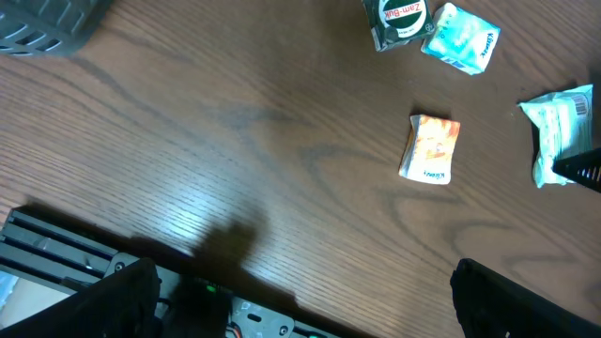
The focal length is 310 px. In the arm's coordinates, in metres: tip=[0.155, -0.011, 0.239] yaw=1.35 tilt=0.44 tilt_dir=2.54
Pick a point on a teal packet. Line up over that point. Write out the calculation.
Teal packet: at (462, 42)
Spot straight below the gripper: (263, 187)
Offset right in the image: about 0.218 m
Offset up in the image: about 0.164 m
Image right, in the arm's axes = (cos(yaw), sin(yaw)) = (cos(1.35), sin(1.35)) = (0.219, 0.976)
Image up, in the arm's axes = (-sin(yaw), cos(yaw)) = (-0.976, 0.219)
Move = offset right * image right + offset up * image up = 0.218 * (0.219, 0.976) + 0.164 * (-0.976, 0.219) = (-0.112, 0.249) m
Target = tip + move = (0.155, -0.011) + (-0.112, 0.249) = (0.043, 0.238) m
Distance to move = sqrt((-0.112)^2 + 0.249^2) = 0.273 m
Lined up before moving (within 0.02 m)? 0.273 >= 0.02, so no
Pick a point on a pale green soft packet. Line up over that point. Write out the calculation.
Pale green soft packet: at (558, 112)
Spot straight below the gripper: (263, 187)
Offset right in the image: about 0.368 m
Offset up in the image: about 0.094 m
Image right, in the arm's axes = (cos(yaw), sin(yaw)) = (cos(1.35), sin(1.35)) = (0.219, 0.976)
Image up, in the arm's axes = (-sin(yaw), cos(yaw)) = (-0.976, 0.219)
Move = offset right * image right + offset up * image up = 0.368 * (0.219, 0.976) + 0.094 * (-0.976, 0.219) = (-0.011, 0.380) m
Target = tip + move = (0.155, -0.011) + (-0.011, 0.380) = (0.144, 0.369) m
Distance to move = sqrt((-0.011)^2 + 0.380^2) = 0.380 m
Lined up before moving (within 0.02 m)? 0.380 >= 0.02, so no
